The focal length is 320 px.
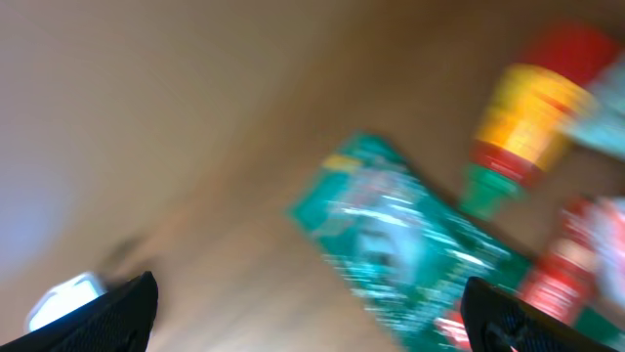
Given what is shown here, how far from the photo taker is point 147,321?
9.0 centimetres

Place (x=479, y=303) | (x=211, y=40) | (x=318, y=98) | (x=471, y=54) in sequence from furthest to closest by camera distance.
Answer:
1. (x=318, y=98)
2. (x=211, y=40)
3. (x=471, y=54)
4. (x=479, y=303)

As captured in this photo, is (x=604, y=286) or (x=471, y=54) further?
(x=471, y=54)

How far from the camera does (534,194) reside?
0.932ft

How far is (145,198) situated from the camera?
0.499 meters

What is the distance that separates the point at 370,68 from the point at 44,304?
55.0 centimetres

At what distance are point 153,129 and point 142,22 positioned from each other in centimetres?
14.0

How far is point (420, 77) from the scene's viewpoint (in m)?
0.381

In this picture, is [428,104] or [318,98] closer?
[428,104]

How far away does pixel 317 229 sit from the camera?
37.2 cm

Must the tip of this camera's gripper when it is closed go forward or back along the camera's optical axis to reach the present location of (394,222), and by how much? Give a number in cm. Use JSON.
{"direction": "forward", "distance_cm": 22.8}

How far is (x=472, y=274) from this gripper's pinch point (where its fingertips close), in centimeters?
24.1

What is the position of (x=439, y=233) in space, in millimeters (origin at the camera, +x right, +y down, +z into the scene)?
(125, 56, 303)

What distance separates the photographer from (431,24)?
0.398 metres

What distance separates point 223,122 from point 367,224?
0.281m

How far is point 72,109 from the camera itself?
35.5cm

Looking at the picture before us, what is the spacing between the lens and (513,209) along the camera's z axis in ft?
0.944

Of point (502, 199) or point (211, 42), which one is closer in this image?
point (502, 199)

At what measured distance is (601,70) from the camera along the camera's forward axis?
0.267m

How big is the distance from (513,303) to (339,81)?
15.60 inches

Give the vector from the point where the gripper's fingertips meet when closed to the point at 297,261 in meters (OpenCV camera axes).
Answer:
(-0.014, 0.068, 0.281)

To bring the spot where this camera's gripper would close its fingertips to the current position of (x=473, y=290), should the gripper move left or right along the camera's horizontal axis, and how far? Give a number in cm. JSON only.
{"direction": "right", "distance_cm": 4.6}

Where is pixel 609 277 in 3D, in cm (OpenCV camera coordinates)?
(23.2, 7.9, 24.3)

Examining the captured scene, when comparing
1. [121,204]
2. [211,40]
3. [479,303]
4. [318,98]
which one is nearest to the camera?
[479,303]

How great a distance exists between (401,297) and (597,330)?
0.472 feet

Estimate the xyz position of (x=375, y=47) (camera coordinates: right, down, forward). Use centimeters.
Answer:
(8.9, -17.2, 42.7)

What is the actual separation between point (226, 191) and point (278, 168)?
0.092 meters
